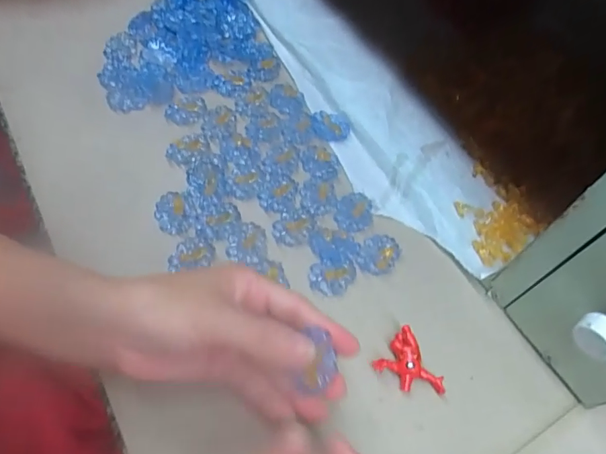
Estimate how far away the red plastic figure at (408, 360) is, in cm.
31.8
